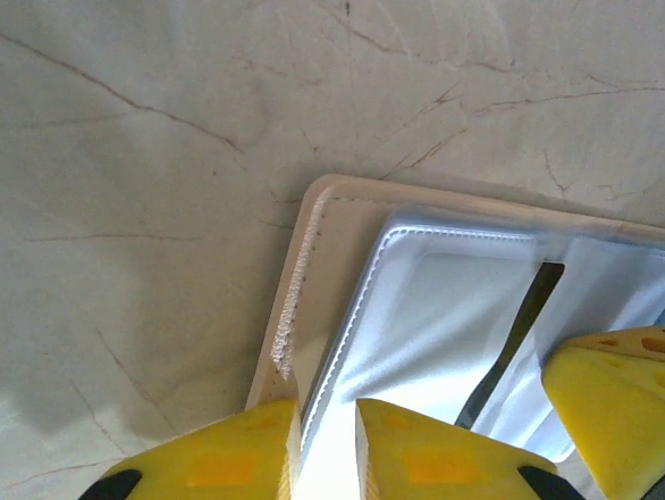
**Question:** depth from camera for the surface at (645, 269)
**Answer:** Roughly 14.2 centimeters from the viewpoint.

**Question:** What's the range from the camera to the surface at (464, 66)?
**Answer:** Approximately 8.0 centimeters.

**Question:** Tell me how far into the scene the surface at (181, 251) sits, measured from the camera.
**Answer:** Its depth is about 7.2 centimeters.

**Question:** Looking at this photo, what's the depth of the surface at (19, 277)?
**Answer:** Estimated at 6.3 centimeters.

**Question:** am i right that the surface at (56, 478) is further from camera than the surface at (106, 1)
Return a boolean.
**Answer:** True

